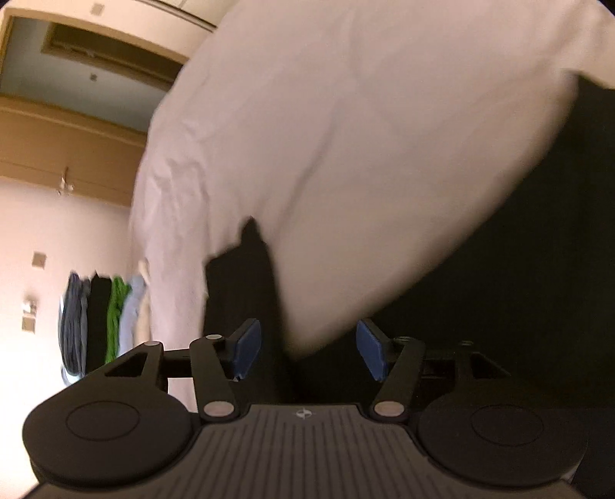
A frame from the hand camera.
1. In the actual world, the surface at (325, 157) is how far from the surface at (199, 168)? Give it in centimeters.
29.2 cm
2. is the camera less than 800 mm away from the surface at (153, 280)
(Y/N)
Y
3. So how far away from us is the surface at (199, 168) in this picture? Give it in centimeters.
46.6 cm
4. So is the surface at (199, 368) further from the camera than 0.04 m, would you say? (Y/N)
Y
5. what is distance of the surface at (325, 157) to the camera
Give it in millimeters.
273 mm
